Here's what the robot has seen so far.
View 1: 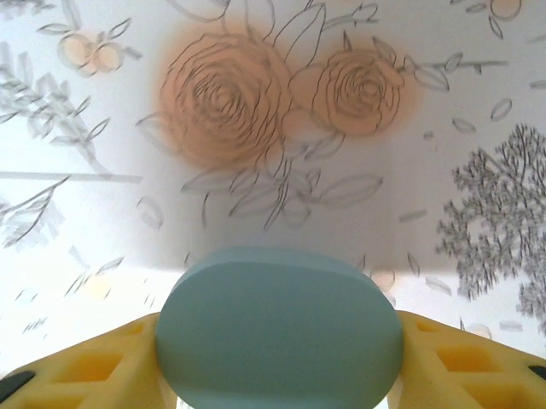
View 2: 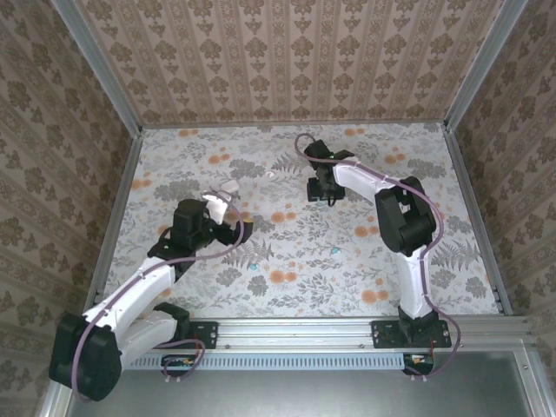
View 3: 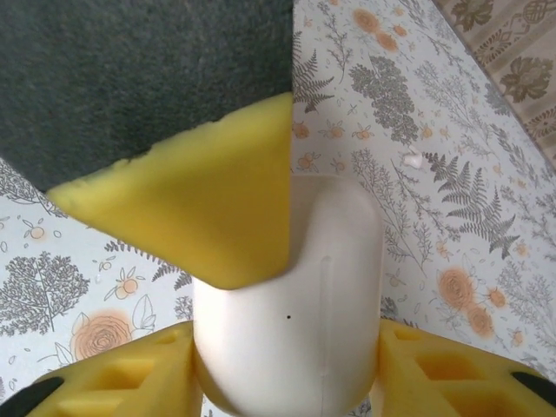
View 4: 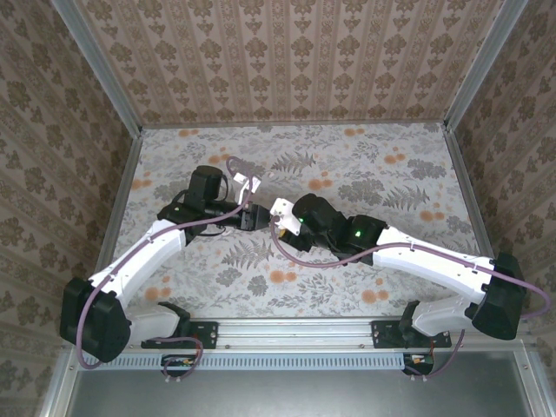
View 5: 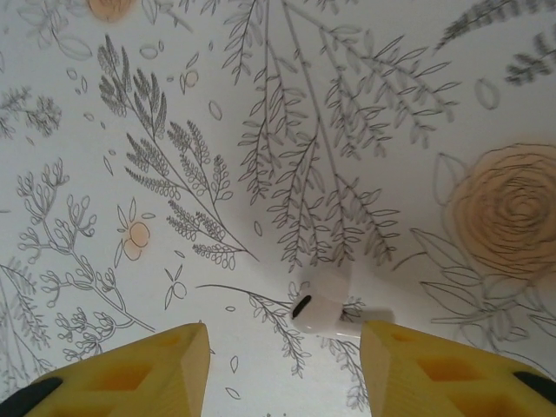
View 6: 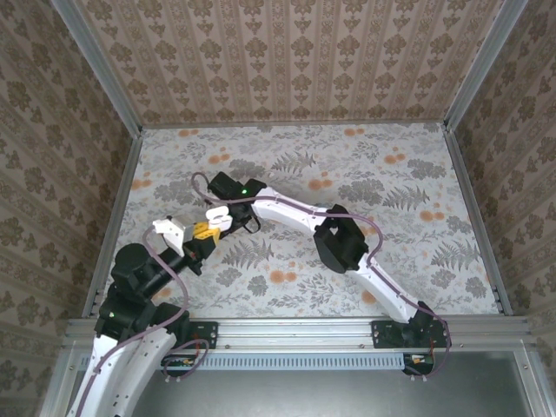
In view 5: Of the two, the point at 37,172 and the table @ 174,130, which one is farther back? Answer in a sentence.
Comparing the point at 37,172 with the table @ 174,130, the object at greater depth is the point at 37,172.
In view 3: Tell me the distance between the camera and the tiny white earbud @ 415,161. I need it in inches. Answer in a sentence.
The camera is separated from the tiny white earbud @ 415,161 by 15.8 in.
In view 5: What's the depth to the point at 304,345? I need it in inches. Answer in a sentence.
The image puts the point at 304,345 at a depth of 4.8 in.
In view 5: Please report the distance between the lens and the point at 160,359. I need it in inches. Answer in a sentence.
From where the picture was taken, the point at 160,359 is about 2.8 in away.
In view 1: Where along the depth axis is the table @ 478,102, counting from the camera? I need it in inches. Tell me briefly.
The table @ 478,102 appears at a camera distance of 4.0 in.
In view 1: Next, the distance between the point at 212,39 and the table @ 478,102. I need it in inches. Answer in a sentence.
As the crow flies, the point at 212,39 to the table @ 478,102 is 3.3 in.
